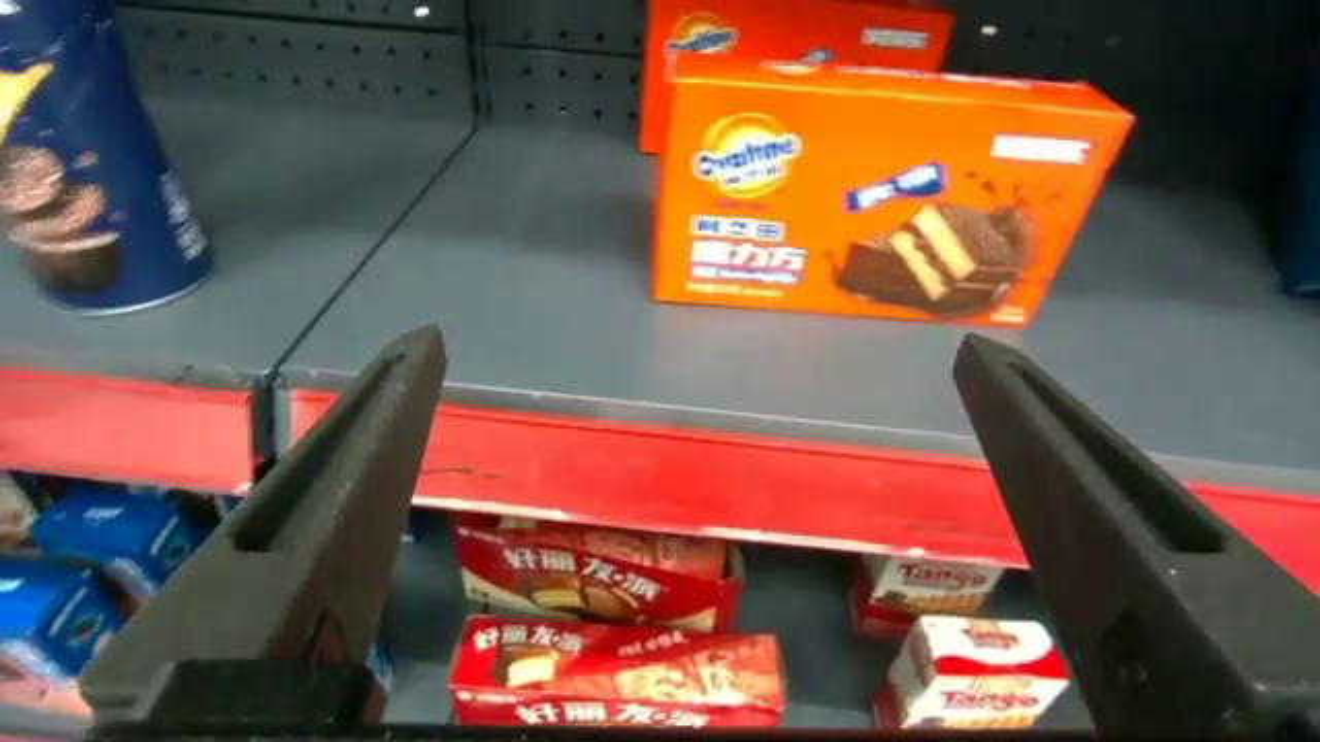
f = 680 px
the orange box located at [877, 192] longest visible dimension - 7 in
